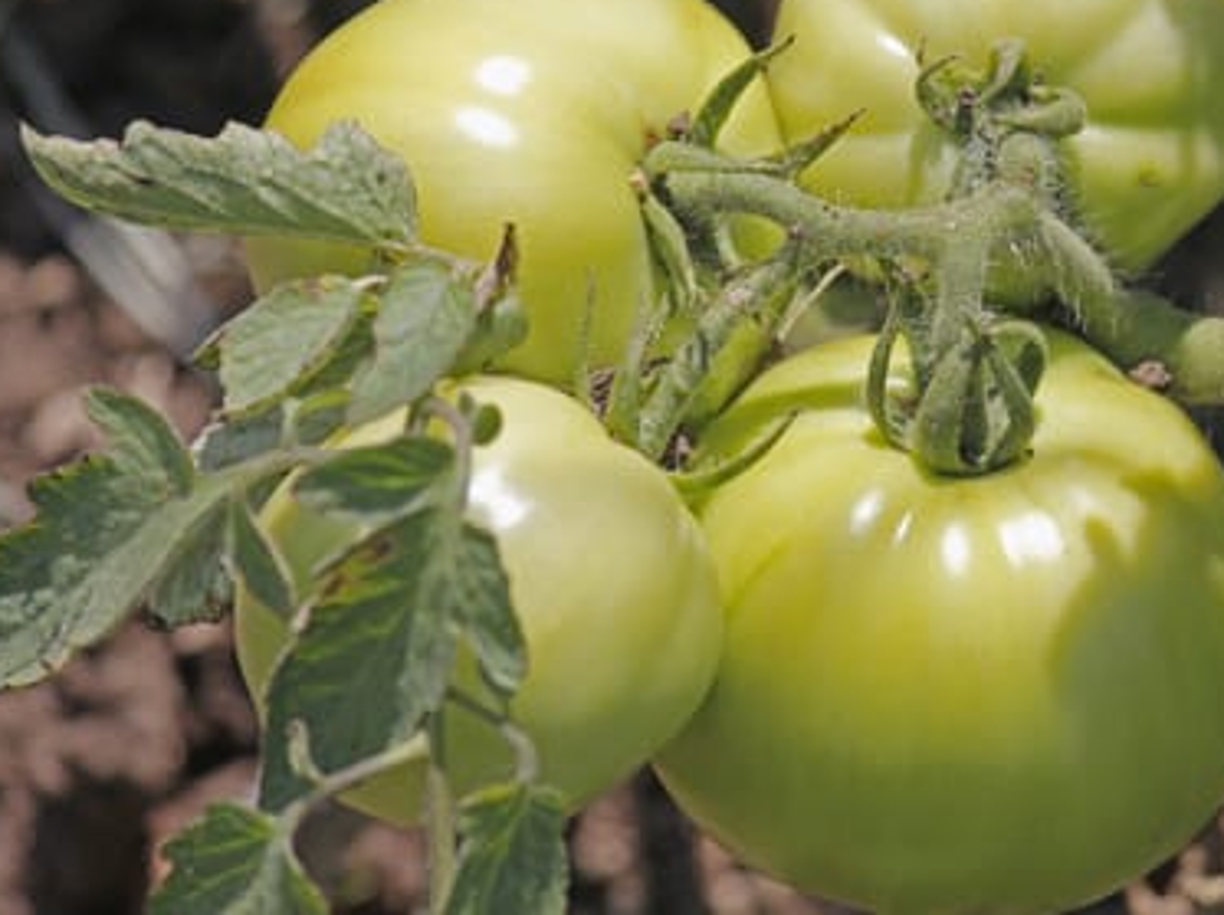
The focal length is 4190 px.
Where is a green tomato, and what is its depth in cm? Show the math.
Pixel: (523, 122)
Opposite edges: (274, 129), (766, 96)
Span in the image = sqrt((766 - 274)**2 + (129 - 96)**2) = 493 px
Actual span ~ 6.9 cm
Depth = focal length * actual span / span in the image = 4190 * 6.9 / 493 = 58.6 cm
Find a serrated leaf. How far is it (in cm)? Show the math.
Pixel: (237, 182)
Opposite edges: (34, 162), (411, 198)
Span in the image = sqrt((411 - 34)**2 + (198 - 162)**2) = 379 px
Actual span ~ 4.8 cm
Depth = focal length * actual span / span in the image = 4190 * 4.8 / 379 = 53.1 cm
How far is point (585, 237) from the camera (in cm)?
57.8
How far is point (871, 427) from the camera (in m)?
0.581
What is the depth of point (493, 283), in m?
0.530
